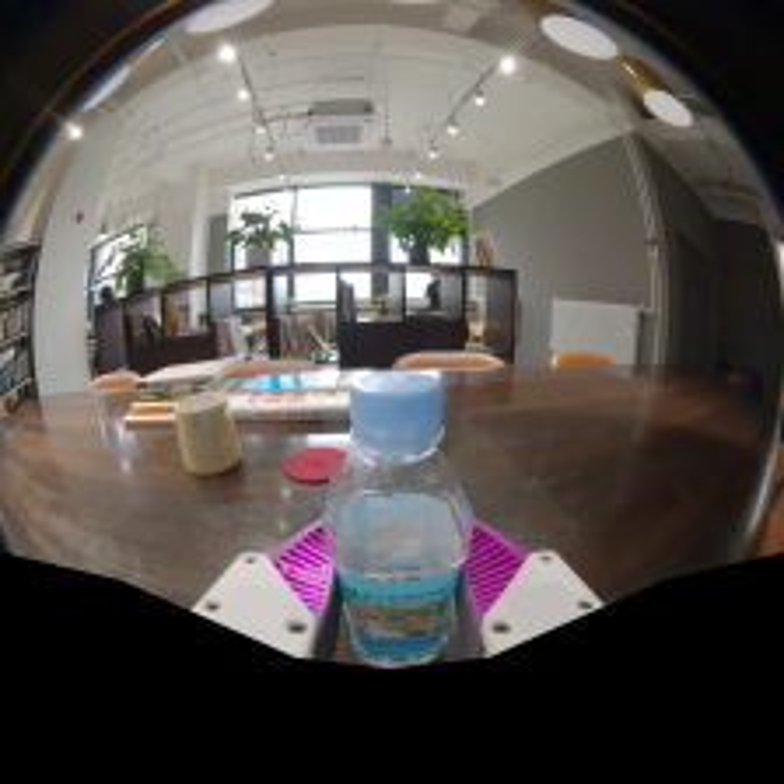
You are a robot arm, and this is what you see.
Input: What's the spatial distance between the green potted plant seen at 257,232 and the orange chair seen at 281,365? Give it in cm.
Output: The green potted plant seen at 257,232 and the orange chair seen at 281,365 sit about 125.7 cm from each other.
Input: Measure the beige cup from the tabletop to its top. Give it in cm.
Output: In this pose, the height of the beige cup is 8.9 cm.
